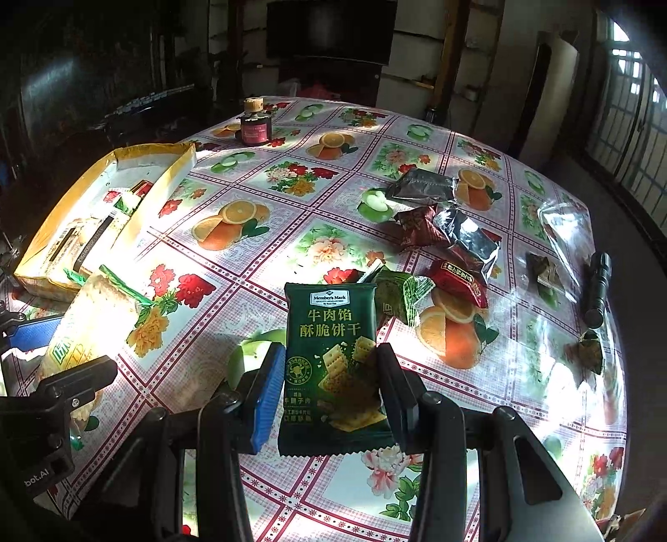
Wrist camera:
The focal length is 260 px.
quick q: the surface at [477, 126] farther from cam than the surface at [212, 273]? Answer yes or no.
yes

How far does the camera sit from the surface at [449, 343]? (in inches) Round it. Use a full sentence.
Relative to the camera, the surface at [449, 343] sits at a depth of 7 inches.

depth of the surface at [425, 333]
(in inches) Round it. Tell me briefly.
The surface at [425, 333] is at a depth of 8 inches.

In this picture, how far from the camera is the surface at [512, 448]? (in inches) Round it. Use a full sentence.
Relative to the camera, the surface at [512, 448] sits at a depth of 2 inches.

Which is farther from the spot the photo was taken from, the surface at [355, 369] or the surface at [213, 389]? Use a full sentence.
Of the two, the surface at [355, 369] and the surface at [213, 389], the farther is the surface at [213, 389].

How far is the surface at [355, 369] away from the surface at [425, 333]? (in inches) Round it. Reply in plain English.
Straight-line distance, the surface at [355, 369] to the surface at [425, 333]: 4 inches.

